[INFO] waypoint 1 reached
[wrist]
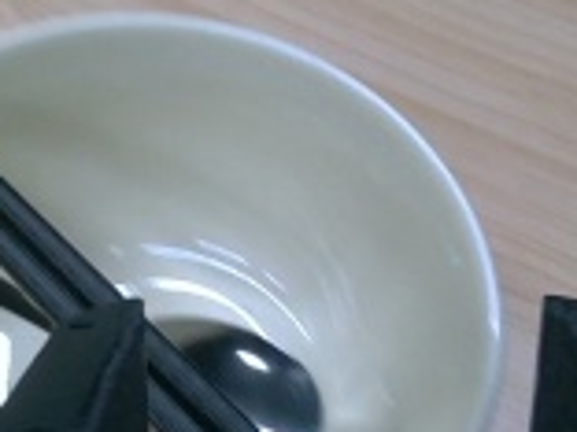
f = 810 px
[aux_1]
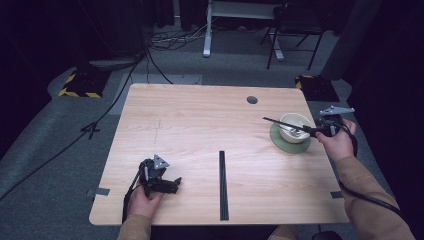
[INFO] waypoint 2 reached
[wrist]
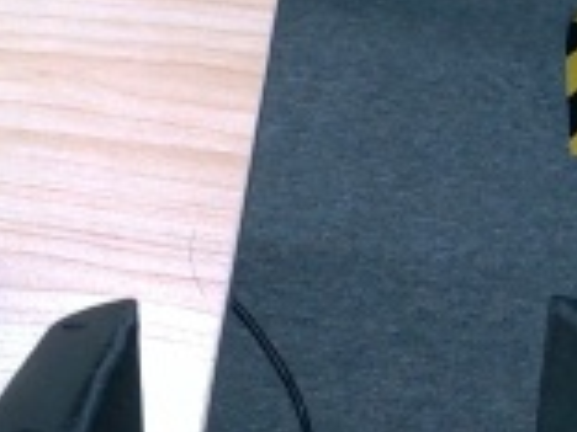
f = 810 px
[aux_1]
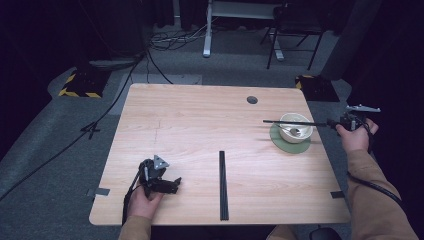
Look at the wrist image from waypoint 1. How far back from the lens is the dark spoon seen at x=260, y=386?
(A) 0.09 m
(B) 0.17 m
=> B
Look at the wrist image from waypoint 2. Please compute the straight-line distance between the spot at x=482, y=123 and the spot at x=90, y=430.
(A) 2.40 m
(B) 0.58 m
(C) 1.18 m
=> C
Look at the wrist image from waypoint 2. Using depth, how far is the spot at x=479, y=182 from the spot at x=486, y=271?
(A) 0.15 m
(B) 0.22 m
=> A
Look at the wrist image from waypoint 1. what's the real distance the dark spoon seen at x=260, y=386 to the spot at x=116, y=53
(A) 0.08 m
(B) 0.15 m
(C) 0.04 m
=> A
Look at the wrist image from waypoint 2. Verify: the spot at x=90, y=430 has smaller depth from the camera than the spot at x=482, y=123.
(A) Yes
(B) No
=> A
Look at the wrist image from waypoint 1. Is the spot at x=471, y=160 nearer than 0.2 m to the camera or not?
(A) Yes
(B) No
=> B
